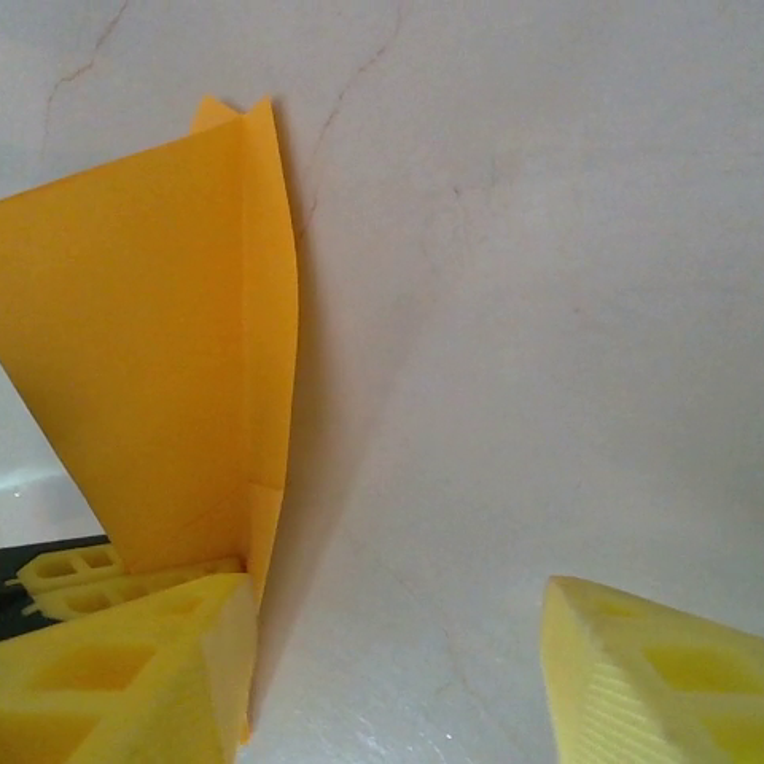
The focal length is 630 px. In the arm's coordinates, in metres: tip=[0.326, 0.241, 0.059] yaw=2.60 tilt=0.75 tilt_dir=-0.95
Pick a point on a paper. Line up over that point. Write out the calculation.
Paper: pixel (155, 350)
Where the gripper would land: (545, 513)
Offset right in the image ≈ -0.107 m
Offset up in the image ≈ 0.025 m
Image right, in the arm's axes = (cos(yaw), sin(yaw)) = (cos(2.60), sin(2.60)) = (-0.857, 0.516)
Image up, in the arm's axes = (-sin(yaw), cos(yaw)) = (-0.516, -0.857)
Move = offset right × image right + offset up × image up = -0.107 × (-0.857, 0.516) + 0.025 × (-0.516, -0.857) = (0.079, -0.077) m
Target = tip + move = (0.326, 0.241) + (0.079, -0.077) = (0.405, 0.164) m
Distance to move = √(0.079² + (-0.077)²) = 0.110 m
Lined up already (within 0.02 m)? 0.110 ≥ 0.02, so no
